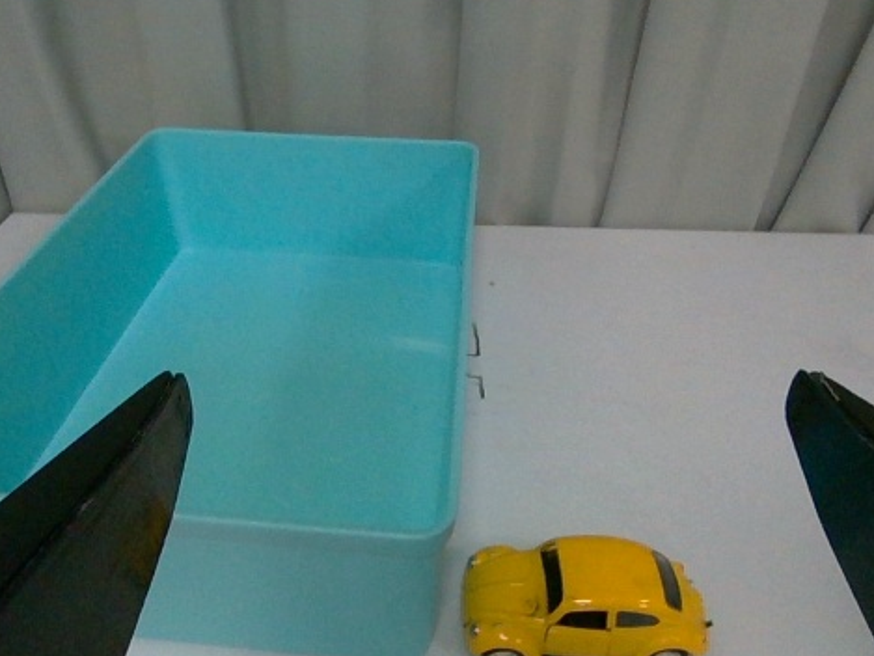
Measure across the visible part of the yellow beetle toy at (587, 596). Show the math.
Real size ≈ 10.1 cm
Endpoints: (463, 596), (701, 596)
Size in the image = 701 − 463 = 238 px
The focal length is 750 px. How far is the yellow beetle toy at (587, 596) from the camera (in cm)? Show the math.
Depth = focal length × real size / size in the image = 750 × 10.1 / 238 = 31.8 cm
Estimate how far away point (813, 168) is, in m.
0.585
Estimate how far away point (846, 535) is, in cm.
8.8
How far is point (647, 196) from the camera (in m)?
0.602
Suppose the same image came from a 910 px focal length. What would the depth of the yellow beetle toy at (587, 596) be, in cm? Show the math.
Depth = focal length × real size / size in the image = 910 × 10.1 / 238 = 38.6 cm
